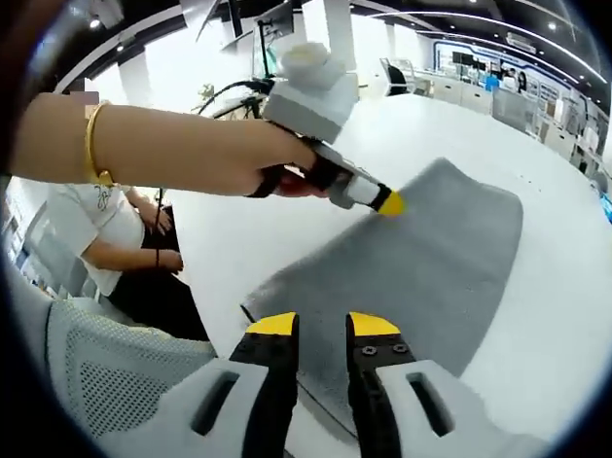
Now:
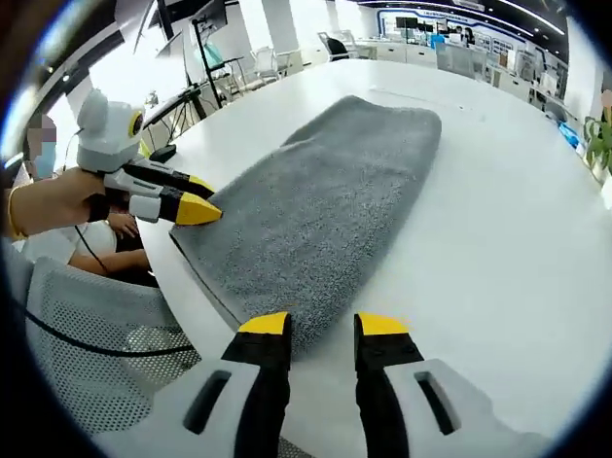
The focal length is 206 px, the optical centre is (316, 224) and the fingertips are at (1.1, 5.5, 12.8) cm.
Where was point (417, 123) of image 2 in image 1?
[504, 208]
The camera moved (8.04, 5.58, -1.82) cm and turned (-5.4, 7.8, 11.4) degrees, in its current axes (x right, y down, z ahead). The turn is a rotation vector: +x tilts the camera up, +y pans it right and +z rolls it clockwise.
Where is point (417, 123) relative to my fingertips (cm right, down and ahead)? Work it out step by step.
Same point in image 1: (504, 208)
Lens distortion: too large to triangulate
Depth by eye: about 24.3 cm
Right of the camera: about 14.4 cm
Down from the camera: about -14.5 cm
Offset = (right, down, depth) - fingertips = (14.4, -14.5, 24.3) - (1.1, 5.5, 12.8) = (13.3, -20.0, 11.5) cm
Between the fingers? no
